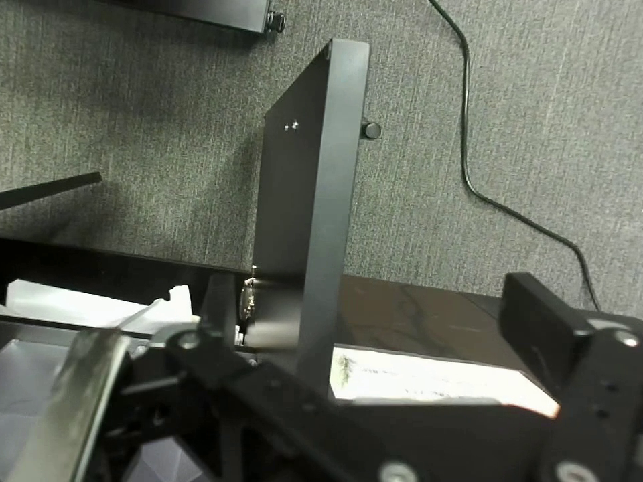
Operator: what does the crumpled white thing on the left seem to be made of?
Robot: paper, by the look of it
Operator: For this image, is the camera closer to the door at (337, 200) or not, when compared with pixel (495, 20)?
Robot: Yes
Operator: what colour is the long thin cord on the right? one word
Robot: black
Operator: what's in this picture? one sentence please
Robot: a close view from above of a dark cabinet-like unit with a panel swung open, some white paper inside, and a cable lying nearby, with black gripper parts along the bottom.
